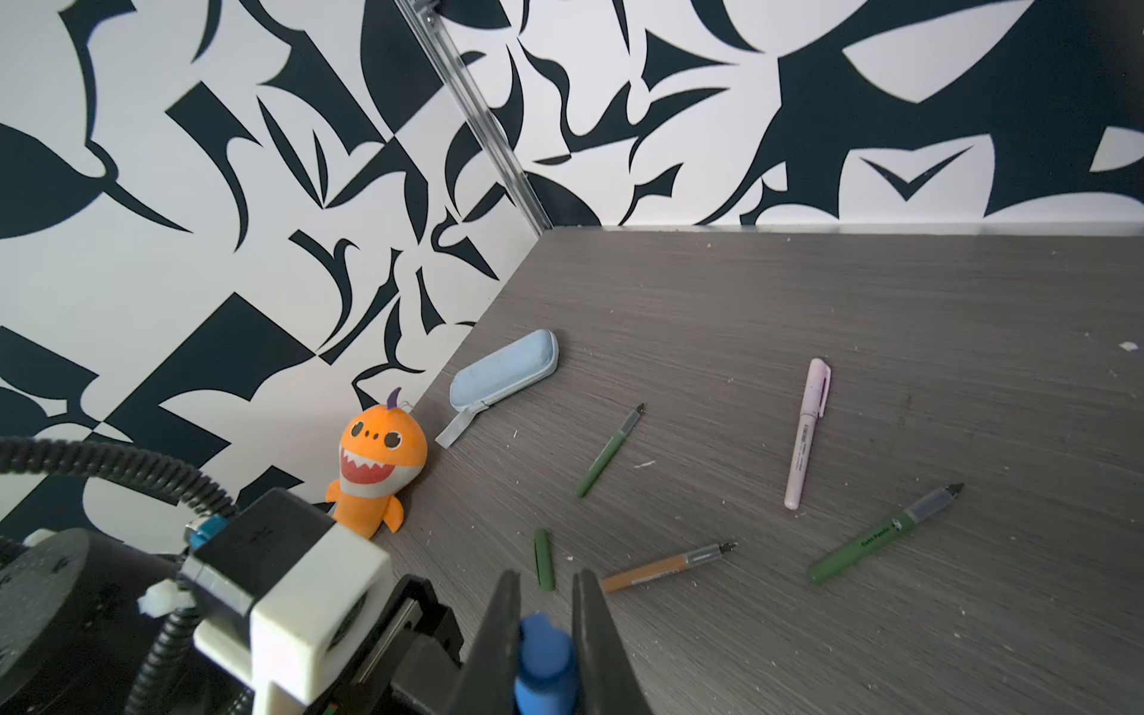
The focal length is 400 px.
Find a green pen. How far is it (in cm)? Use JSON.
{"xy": [609, 451], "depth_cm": 44.5}
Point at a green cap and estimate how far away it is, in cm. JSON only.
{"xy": [544, 559], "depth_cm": 40.9}
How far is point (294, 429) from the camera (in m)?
0.641
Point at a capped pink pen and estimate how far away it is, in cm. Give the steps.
Pixel: (808, 434)
Opposite edges: (792, 510), (822, 360)
Size in pixels = sqrt((822 - 792)^2 + (510 - 360)^2) = 153 px
True size ≈ 13.7 cm
Depth = focal length * true size / size in pixels = 400 * 13.7 / 153 = 35.8 cm
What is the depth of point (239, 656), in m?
0.105
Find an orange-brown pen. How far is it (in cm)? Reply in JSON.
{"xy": [662, 566], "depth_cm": 34.9}
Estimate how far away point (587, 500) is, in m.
0.432
